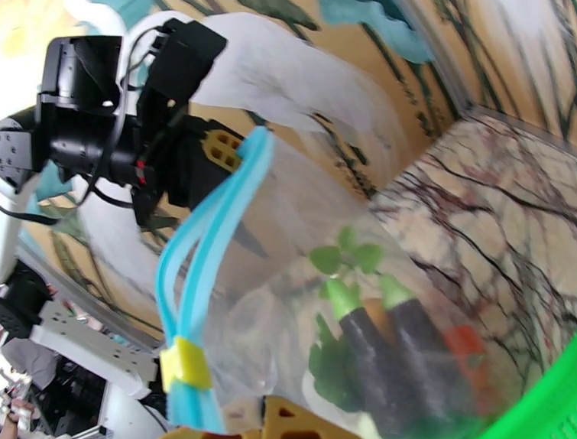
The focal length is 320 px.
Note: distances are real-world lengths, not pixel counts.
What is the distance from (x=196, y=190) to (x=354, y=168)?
43.8 centimetres

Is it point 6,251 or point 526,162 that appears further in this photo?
point 526,162

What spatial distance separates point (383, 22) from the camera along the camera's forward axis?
1.576 feet

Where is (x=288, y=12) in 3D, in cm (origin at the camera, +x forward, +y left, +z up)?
(45.0, -0.4, 34.3)

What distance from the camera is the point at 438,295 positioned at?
364 millimetres

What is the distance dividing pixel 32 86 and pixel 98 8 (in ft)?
0.62

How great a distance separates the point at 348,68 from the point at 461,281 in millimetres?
393

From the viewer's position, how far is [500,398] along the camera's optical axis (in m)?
0.23

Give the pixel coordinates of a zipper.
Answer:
(217, 226)

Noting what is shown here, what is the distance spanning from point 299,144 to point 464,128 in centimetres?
31.2

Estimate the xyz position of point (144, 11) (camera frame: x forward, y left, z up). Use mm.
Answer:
(399, 230, 342)

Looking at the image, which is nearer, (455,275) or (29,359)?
(455,275)

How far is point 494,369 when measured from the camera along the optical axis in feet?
0.83

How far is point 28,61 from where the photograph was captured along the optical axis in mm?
369

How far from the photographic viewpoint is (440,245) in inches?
15.94

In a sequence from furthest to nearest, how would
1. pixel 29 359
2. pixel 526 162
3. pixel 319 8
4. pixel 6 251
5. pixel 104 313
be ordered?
pixel 29 359
pixel 104 313
pixel 319 8
pixel 526 162
pixel 6 251

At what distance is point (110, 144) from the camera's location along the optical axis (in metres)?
0.21

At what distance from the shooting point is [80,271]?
0.60m
